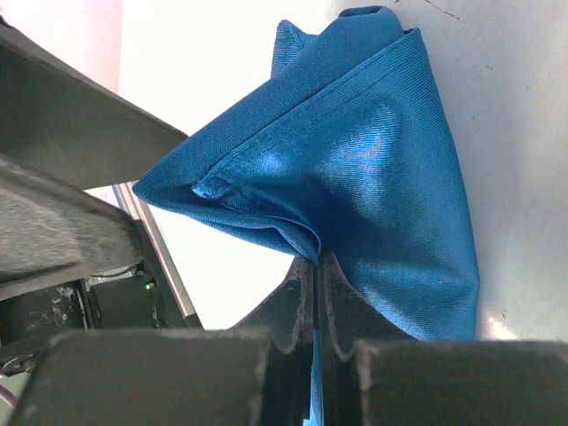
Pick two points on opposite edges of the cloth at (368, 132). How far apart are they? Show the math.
Physical size: about 8.0 cm
Edge pixels: (306, 256), (419, 32)
Apparent size = sqrt((419 - 306)^2 + (256 - 32)^2) = 251 px
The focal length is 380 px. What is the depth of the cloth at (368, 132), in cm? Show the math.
Distance from the camera = focal length * physical size / apparent size = 380 * 8.0 / 251 = 12.1 cm
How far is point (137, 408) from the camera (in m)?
0.03
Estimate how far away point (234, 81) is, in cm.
24.9
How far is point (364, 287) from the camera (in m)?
0.14
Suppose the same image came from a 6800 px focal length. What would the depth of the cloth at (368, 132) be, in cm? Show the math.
Distance from the camera = focal length * physical size / apparent size = 6800 * 8.0 / 251 = 216.7 cm
